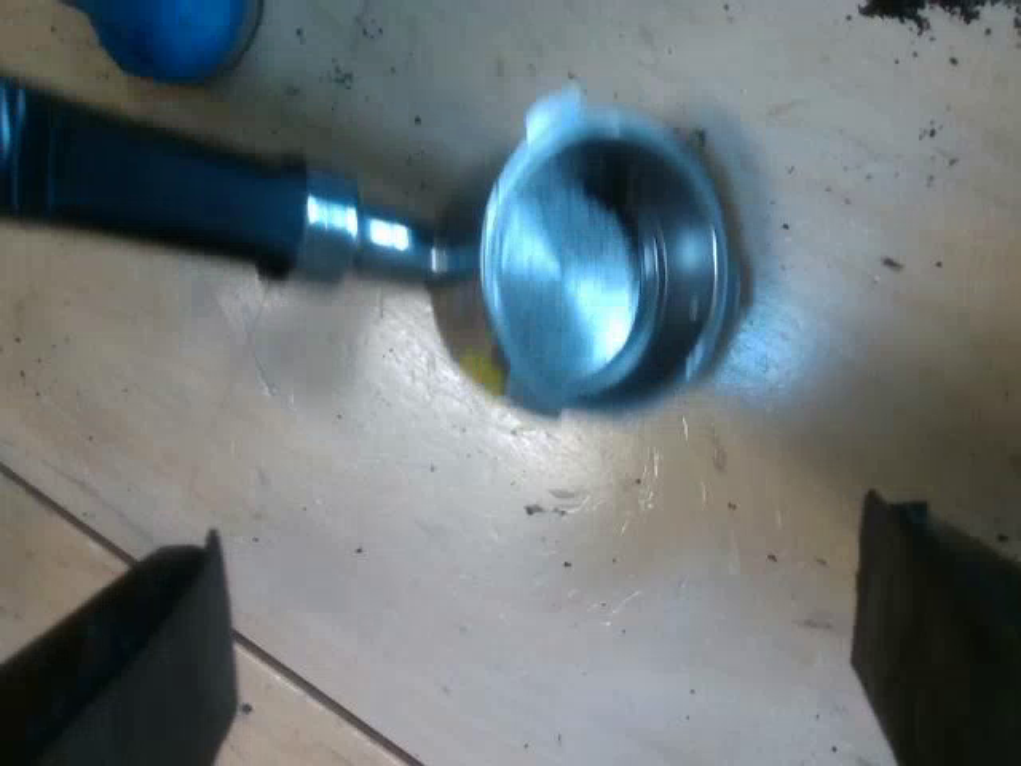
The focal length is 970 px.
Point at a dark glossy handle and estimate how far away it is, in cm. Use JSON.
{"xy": [75, 166], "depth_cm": 16.3}
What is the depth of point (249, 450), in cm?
27.8
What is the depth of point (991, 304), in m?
0.21
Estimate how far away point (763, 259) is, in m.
0.23
